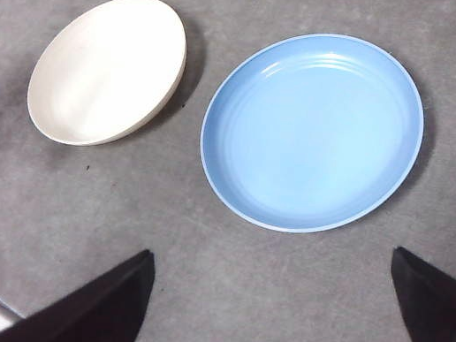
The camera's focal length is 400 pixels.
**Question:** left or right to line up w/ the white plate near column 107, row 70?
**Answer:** left

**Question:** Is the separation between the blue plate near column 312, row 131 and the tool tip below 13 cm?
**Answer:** Nope.

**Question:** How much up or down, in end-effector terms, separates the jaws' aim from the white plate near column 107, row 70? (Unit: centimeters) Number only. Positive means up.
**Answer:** 0.6

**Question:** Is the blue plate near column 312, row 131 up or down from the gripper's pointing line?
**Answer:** down

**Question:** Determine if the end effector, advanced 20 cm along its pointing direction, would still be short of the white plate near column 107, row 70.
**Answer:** Yep.

